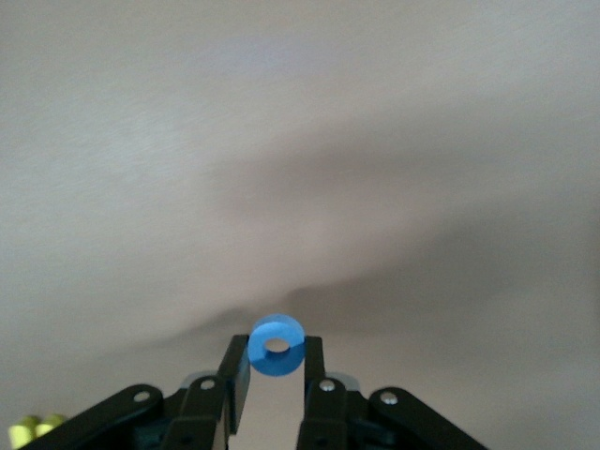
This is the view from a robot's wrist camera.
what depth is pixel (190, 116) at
about 17.3 centimetres
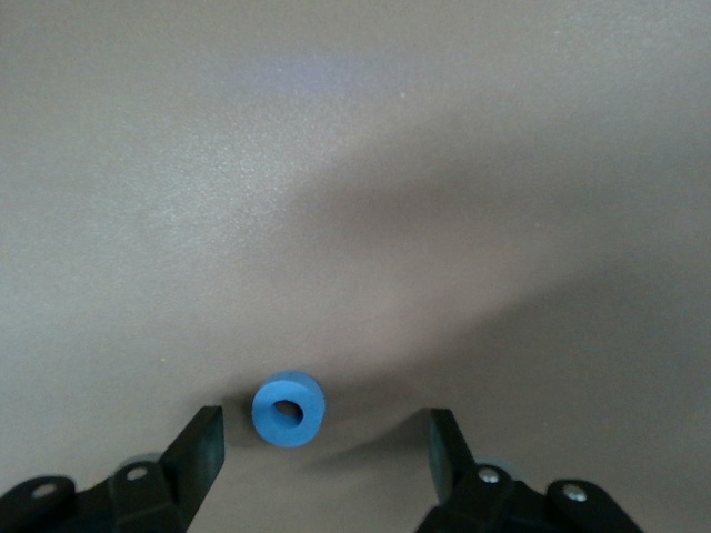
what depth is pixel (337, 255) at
about 14.3 centimetres
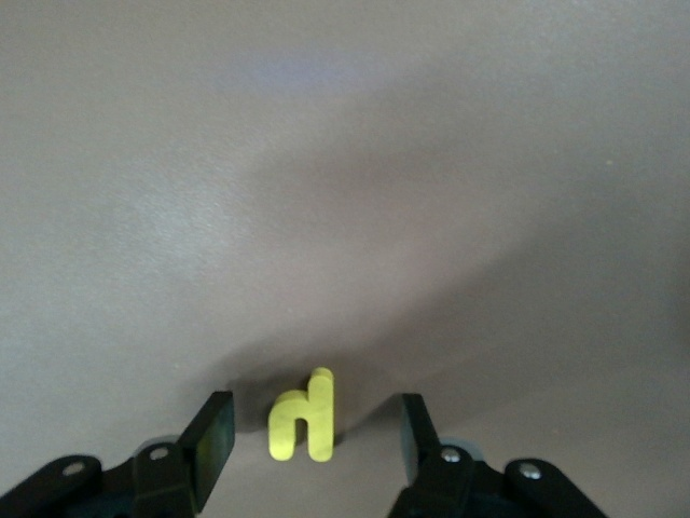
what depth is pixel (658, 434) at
about 15.3 centimetres
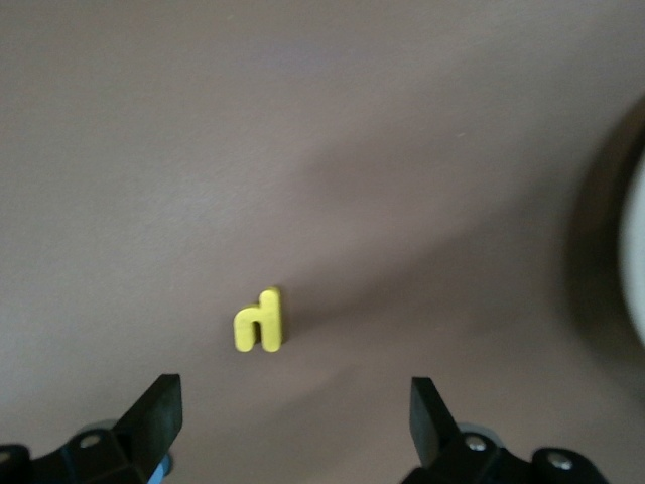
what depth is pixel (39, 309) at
about 21.7 centimetres
